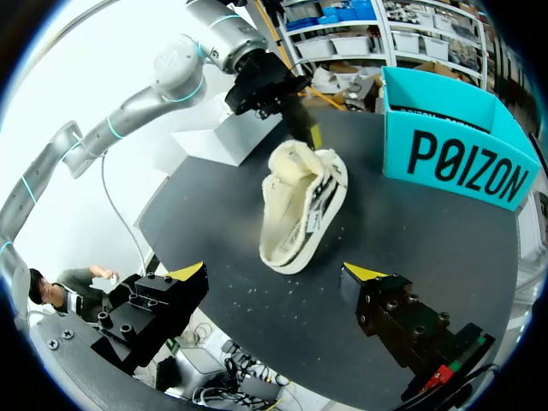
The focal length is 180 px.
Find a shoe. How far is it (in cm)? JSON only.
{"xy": [299, 201], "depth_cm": 32.0}
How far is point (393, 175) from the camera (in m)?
0.308
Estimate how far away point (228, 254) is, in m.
0.362
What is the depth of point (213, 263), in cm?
36.2
